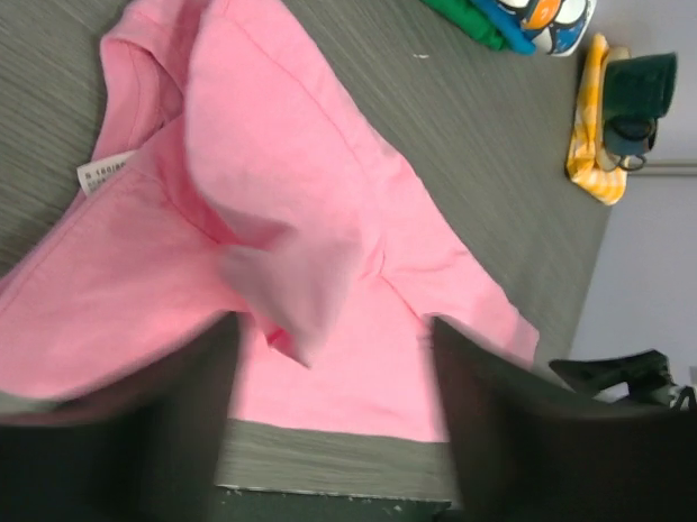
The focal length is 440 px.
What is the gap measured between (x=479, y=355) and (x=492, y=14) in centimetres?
36.8

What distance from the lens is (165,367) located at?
0.300 feet

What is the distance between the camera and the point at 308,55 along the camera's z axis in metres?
0.254

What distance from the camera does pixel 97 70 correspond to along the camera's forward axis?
20.5 cm

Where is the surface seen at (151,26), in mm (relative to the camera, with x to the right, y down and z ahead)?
(-97, -115, 214)

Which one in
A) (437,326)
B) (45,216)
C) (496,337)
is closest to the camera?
(437,326)

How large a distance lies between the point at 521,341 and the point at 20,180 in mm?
613

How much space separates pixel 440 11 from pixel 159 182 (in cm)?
30.1

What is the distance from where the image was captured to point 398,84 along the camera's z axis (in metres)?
0.364

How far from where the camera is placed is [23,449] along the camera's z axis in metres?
0.043

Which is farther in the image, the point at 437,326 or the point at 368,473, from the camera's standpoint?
the point at 368,473

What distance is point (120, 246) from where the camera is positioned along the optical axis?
21.9 centimetres

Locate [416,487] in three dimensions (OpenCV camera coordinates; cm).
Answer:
(7.5, 25.2, 48.5)

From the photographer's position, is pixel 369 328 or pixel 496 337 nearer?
pixel 369 328

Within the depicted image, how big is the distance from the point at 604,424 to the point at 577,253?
0.826 metres

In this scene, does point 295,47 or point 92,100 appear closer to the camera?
point 92,100

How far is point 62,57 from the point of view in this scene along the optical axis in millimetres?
195

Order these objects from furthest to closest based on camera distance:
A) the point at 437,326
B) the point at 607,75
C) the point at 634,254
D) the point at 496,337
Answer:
the point at 634,254, the point at 607,75, the point at 496,337, the point at 437,326

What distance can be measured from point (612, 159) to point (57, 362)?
812mm

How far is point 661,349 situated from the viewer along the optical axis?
787mm

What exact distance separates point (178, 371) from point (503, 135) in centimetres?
49.9

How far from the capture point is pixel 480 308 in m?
0.526

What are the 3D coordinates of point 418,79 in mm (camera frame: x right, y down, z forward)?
(61, -157, 382)
